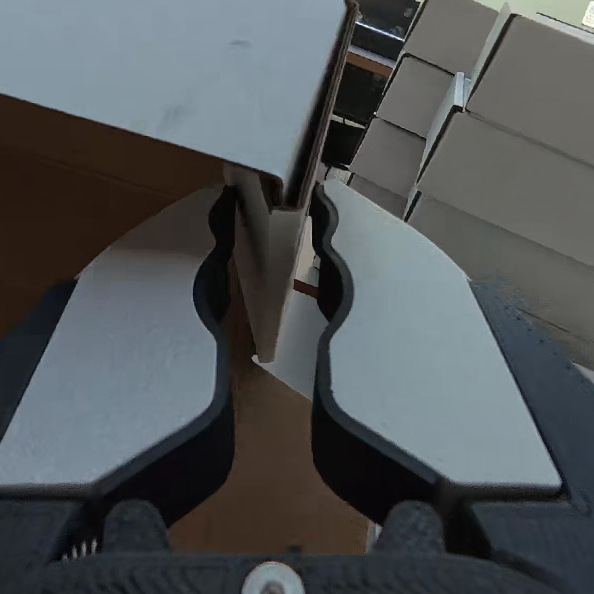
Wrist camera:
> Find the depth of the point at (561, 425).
7.4 centimeters
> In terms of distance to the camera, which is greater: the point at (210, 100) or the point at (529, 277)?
The point at (529, 277)
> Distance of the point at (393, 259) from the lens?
10.0 centimeters
